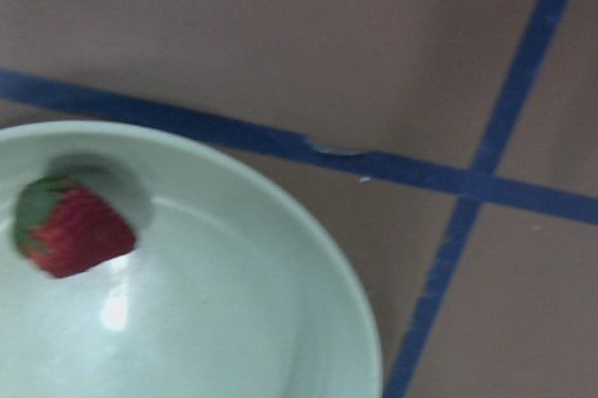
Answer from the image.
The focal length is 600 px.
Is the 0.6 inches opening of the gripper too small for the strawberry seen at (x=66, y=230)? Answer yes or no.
Yes.
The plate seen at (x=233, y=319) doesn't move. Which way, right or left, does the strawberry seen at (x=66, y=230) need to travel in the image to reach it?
right
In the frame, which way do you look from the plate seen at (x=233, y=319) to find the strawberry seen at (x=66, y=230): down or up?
up
